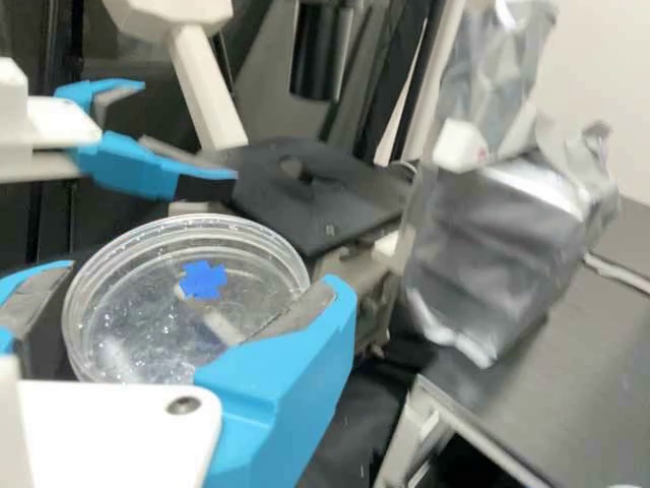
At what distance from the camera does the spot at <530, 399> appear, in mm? 277 millimetres
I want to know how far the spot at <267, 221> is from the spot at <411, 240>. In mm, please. 114 millimetres
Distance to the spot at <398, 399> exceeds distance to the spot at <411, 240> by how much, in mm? 123 millimetres
